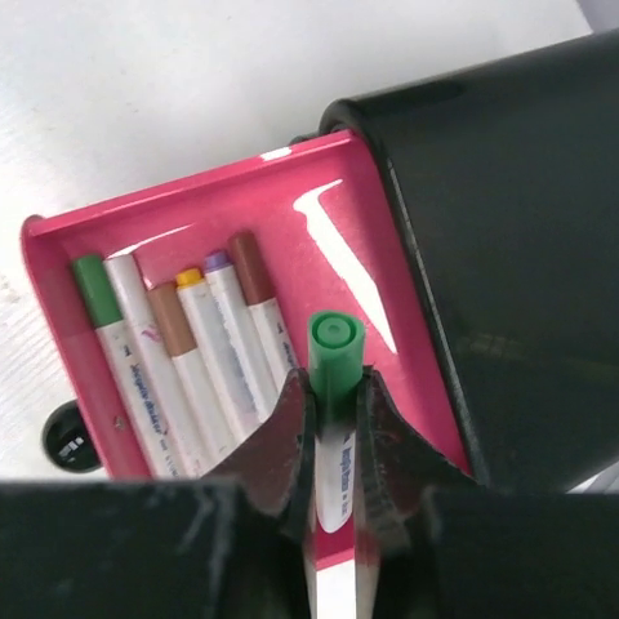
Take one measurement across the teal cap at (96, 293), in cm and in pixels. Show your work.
Physical span ≈ 2.9 cm
Edge pixels: (84, 257), (108, 324)
Span in the image = √((108 − 84)² + (324 − 257)²) = 71 px
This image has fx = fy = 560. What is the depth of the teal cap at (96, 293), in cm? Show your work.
Distance from the camera = focal length × physical span / span in the image = 560 × 2.9 / 71 = 22.9 cm
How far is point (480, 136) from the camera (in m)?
0.213
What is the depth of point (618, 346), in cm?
24.2
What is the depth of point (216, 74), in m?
0.353
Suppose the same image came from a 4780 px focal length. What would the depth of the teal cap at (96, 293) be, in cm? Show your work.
Distance from the camera = focal length × physical span / span in the image = 4780 × 2.9 / 71 = 195.2 cm
